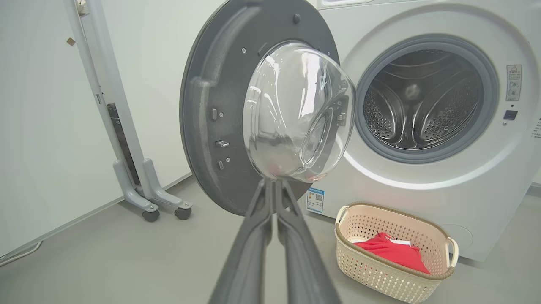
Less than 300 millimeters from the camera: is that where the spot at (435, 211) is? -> no
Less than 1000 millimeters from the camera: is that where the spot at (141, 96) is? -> yes
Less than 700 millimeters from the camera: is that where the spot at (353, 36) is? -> yes
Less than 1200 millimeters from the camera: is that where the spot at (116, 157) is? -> yes
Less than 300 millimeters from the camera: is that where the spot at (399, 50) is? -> no
